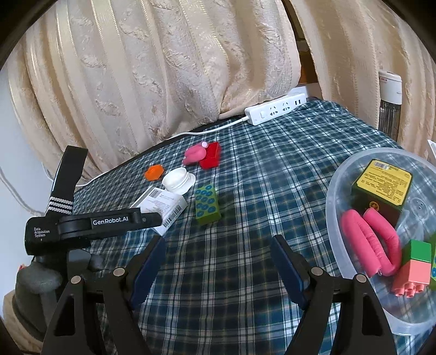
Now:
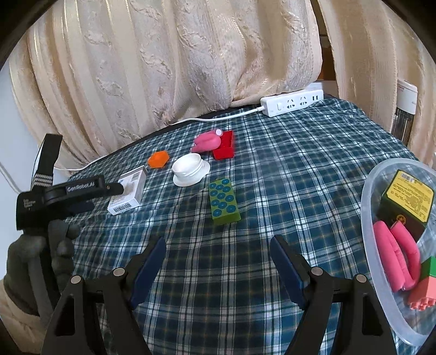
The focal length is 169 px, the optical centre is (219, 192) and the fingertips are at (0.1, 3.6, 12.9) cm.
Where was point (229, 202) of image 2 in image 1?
[210, 204]
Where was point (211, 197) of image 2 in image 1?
[196, 201]
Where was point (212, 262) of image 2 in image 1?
[196, 256]
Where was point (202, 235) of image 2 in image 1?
[189, 234]
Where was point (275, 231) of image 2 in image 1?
[250, 227]
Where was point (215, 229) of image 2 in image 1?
[199, 228]
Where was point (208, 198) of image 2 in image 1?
[194, 202]
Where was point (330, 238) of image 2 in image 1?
[301, 229]
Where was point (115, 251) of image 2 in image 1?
[118, 253]
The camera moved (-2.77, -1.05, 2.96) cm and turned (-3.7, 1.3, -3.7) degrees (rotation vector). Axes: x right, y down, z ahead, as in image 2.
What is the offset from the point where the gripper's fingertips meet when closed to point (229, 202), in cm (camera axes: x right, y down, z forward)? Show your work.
Match in image 1: (210, 204)
Lens distortion: small
Corrected for the turn = (210, 204) rotated by (3.7, -1.3, 3.7) degrees = (206, 192)
Shift in x = 206 - 229 = -23 px
Pixels from centre = 206 - 219 = -13 px
Depth = (focal length * move right - pixels from centre * move ahead) / shift = (169 * (-2.77) - (-13) * 2.96) / (-23) = (-468.13 - (-38.48)) / (-23) = -429.65 / (-23) = 18.7 cm
Right of the camera = (x - centre x) * depth / focal length = (229 - 219) * 18.7 / 169 = 1.1 cm
Down from the camera = (y - centre y) * depth / focal length = (202 - 192) * 18.7 / 169 = 1.1 cm
Offset = (right, down, depth) - fingertips = (1.1, 1.1, 18.7) - (0.1, 3.6, 12.9) = (1.0, -2.5, 5.8) cm
Between the fingers? no
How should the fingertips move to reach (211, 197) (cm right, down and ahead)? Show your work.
Match in image 1: (196, 201)
Lens distortion: small
Corrected for the turn = (196, 201) rotated by (3.7, -1.3, 3.7) degrees = (192, 188)
Shift in x = 192 - 211 = -19 px
Pixels from centre = 192 - 219 = -27 px
Depth = (focal length * move right - pixels from centre * move ahead) / shift = (169 * (-2.77) - (-27) * 2.96) / (-19) = (-468.13 - (-79.92)) / (-19) = -388.21 / (-19) = 20.4 cm
Right of the camera = (x - centre x) * depth / focal length = (211 - 219) * 20.4 / 169 = -1.0 cm
Down from the camera = (y - centre y) * depth / focal length = (197 - 192) * 20.4 / 169 = 0.6 cm
Offset = (right, down, depth) - fingertips = (-1.0, 0.6, 20.4) - (0.1, 3.6, 12.9) = (-1.1, -3.0, 7.5) cm
Between the fingers? no
